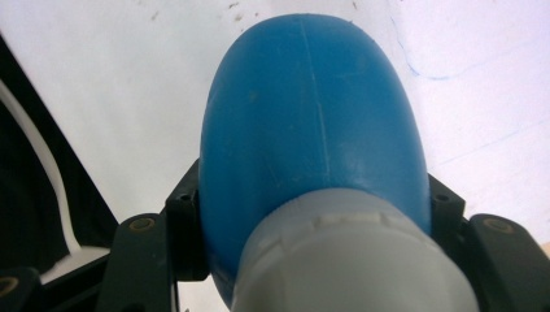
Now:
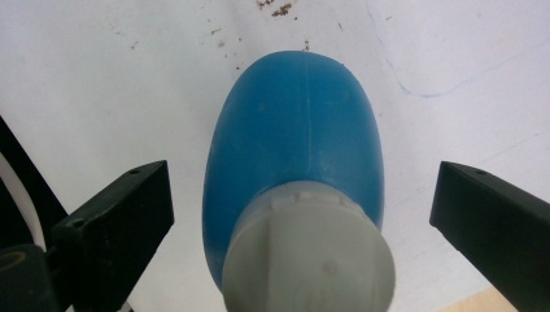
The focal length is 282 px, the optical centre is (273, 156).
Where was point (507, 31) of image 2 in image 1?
[522, 16]
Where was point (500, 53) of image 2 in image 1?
[512, 39]
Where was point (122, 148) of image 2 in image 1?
[140, 115]
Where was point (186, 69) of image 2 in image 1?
[203, 41]
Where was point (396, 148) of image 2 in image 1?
hidden
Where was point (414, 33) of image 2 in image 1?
[427, 14]
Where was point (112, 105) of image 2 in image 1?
[132, 74]
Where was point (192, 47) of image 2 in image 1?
[210, 20]
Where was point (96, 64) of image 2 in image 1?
[118, 32]
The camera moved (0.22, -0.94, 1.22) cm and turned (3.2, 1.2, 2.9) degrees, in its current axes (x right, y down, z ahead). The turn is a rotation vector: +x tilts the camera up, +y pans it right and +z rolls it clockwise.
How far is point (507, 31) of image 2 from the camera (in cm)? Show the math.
Match in image 1: (522, 16)
Lens distortion: small
With the camera's turn undone = (522, 16) rotated by (-3.2, -1.2, -2.9) degrees = (499, 26)
Shift in x = 499 − 507 = -8 px, too small to triangulate
Depth ≈ 22.6 cm
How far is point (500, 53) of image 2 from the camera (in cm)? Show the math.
Match in image 1: (512, 39)
Lens distortion: small
With the camera's turn undone = (512, 39) rotated by (-3.2, -1.2, -2.9) degrees = (491, 48)
Shift in x = 491 − 500 = -9 px, too small to triangulate
Depth ≈ 22.9 cm
